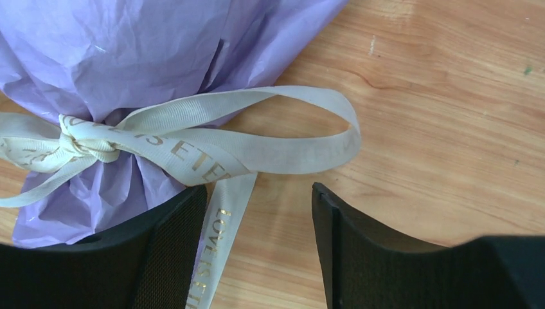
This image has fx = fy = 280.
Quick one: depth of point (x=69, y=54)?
9.2 centimeters
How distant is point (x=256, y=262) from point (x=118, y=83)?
13.5 centimeters
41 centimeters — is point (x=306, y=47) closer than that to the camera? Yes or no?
Yes
